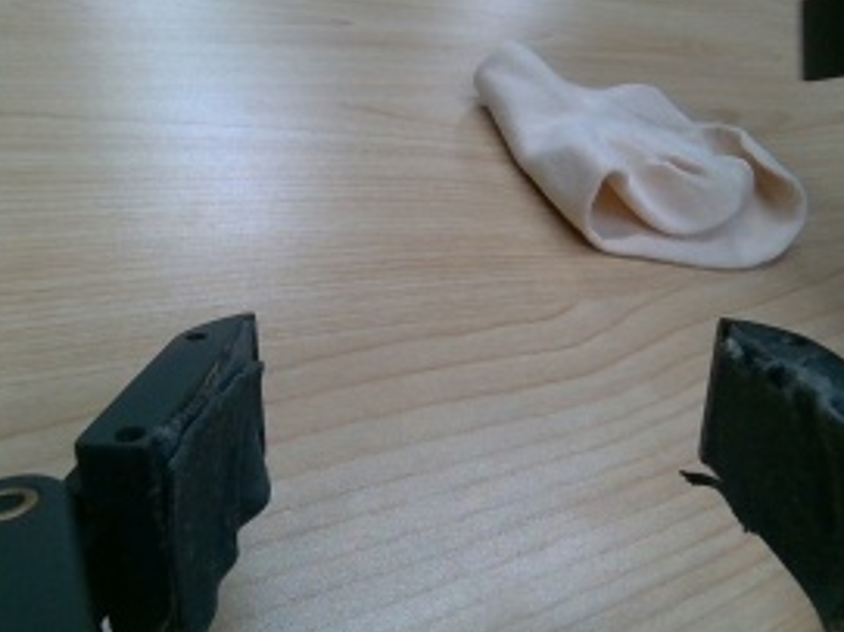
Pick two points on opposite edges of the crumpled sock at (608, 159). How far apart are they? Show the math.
Physical size ≈ 11.4 cm
Edges: (480, 98), (786, 245)
Apparent size = √((786 − 480)² + (245 − 98)²) = 339 px
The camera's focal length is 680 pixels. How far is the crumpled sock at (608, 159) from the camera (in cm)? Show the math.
Distance from the camera = focal length × physical size / apparent size = 680 × 11.4 / 339 = 22.9 cm
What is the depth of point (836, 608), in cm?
7.4
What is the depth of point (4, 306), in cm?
13.4
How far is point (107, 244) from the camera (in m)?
0.152
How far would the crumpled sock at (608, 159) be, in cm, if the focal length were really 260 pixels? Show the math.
Distance from the camera = focal length × physical size / apparent size = 260 × 11.4 / 339 = 8.7 cm
